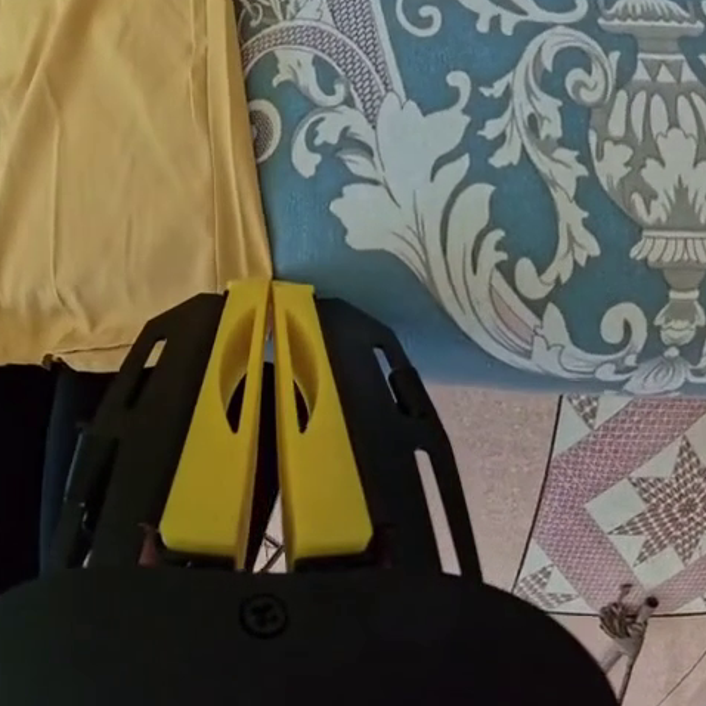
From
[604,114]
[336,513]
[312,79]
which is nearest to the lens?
[336,513]

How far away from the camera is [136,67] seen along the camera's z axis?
0.194 m

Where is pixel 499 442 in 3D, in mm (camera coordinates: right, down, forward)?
(297, 181, 816)

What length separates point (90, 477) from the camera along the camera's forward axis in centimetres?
6.3

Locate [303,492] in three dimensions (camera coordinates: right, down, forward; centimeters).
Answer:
(-0.8, 2.4, 7.0)

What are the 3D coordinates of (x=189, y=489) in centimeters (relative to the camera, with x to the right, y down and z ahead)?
(-2.7, 2.4, 6.5)

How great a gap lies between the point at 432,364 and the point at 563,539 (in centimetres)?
85.4

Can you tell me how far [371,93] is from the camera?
16.1cm

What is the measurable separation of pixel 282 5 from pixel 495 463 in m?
0.846

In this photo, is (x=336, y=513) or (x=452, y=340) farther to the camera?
(x=452, y=340)

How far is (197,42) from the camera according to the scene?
0.179 meters

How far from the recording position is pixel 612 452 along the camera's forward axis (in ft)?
2.399

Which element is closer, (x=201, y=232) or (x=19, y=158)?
(x=201, y=232)

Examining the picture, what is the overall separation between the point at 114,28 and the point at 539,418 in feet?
2.799

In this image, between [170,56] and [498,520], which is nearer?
[170,56]

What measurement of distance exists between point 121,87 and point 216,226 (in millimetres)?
128

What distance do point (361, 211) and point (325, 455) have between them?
13.1 centimetres

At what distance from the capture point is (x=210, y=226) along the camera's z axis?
204mm

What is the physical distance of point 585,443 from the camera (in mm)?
748

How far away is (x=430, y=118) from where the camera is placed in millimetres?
157

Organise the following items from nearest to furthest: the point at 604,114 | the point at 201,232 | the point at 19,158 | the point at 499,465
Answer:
the point at 604,114 → the point at 201,232 → the point at 19,158 → the point at 499,465

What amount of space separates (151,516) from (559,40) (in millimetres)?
204

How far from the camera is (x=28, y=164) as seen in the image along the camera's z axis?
0.802 feet
